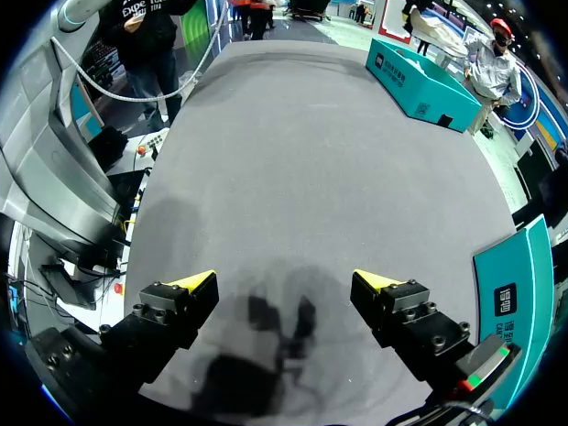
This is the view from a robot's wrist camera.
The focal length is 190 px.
If I'm looking through this camera, how far away is point [234, 94]? -> approx. 41.2 centimetres
Would point [154, 195] be farther from the viewpoint than point [238, 144]? -> no
I want the depth gap: how far behind point [350, 348] is point [285, 200]? -> approx. 9.1 centimetres
Which is closest to the camera between point [286, 146] and point [131, 110]? -> point [286, 146]
Report the point-to-point distance between point [238, 144] and point [350, 348]. -> approx. 36.8 centimetres
How far does point [234, 94] sit from point [285, 200]? -> approx. 33.2 centimetres
how far apart point [286, 146] and point [154, 195] -> approx. 25.0 centimetres
